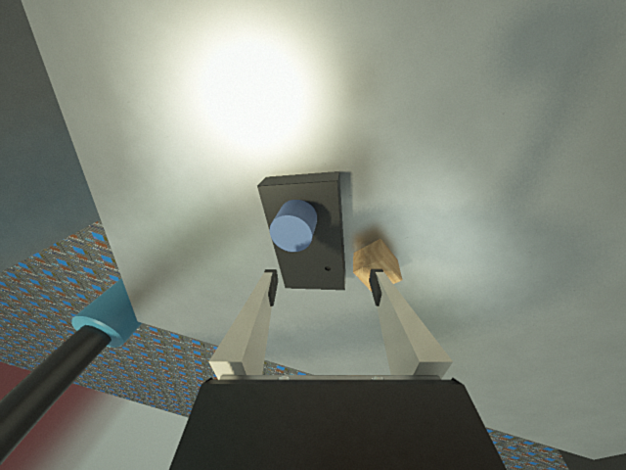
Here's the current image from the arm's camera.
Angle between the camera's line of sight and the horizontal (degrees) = 55
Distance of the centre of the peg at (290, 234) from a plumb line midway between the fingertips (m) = 0.031
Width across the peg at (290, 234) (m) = 0.032
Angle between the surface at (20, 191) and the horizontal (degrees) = 90
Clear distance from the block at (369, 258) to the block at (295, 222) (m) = 0.009
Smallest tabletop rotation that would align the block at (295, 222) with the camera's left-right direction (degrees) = 83
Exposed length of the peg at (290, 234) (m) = 0.027
